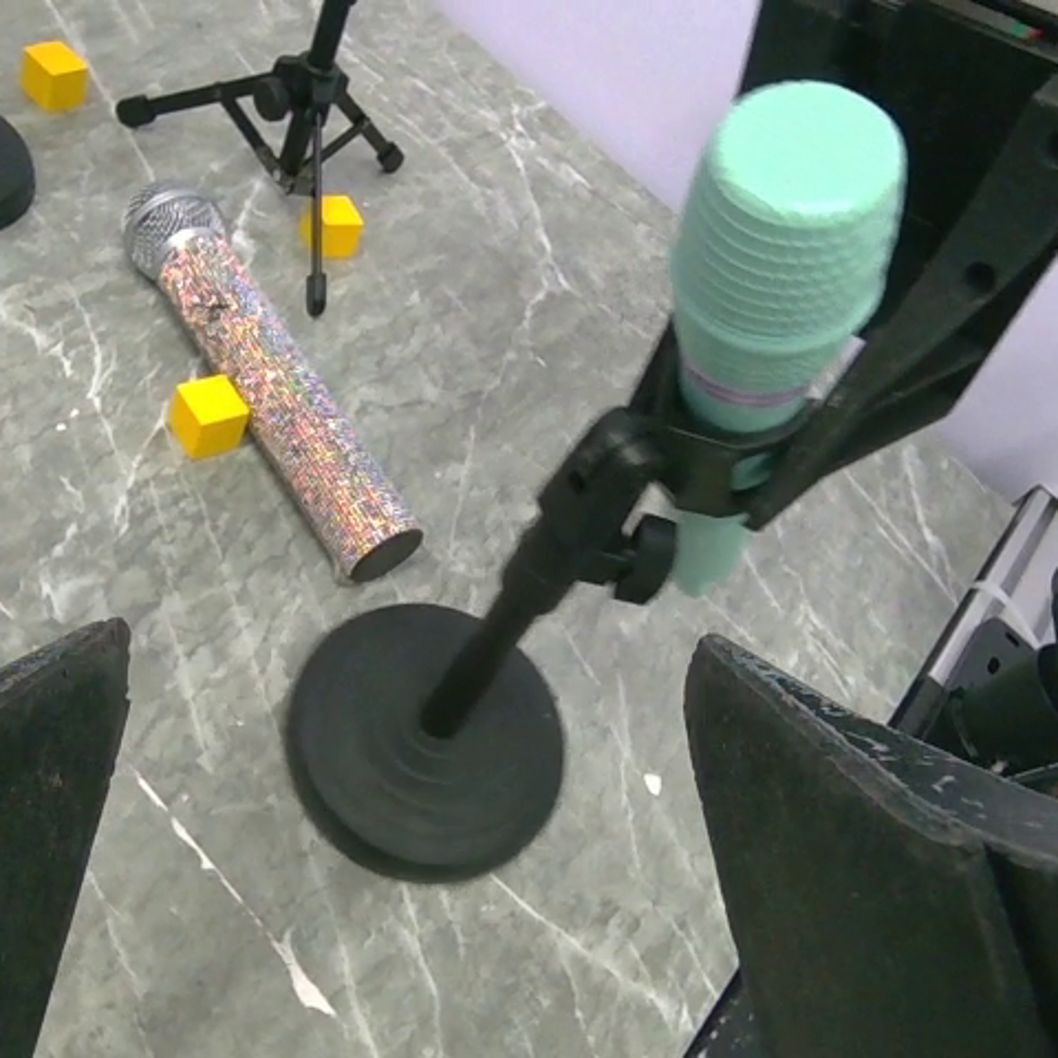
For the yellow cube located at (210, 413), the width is 4 cm.
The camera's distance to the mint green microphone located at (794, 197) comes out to 18 cm.
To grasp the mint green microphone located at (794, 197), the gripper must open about 4 cm.
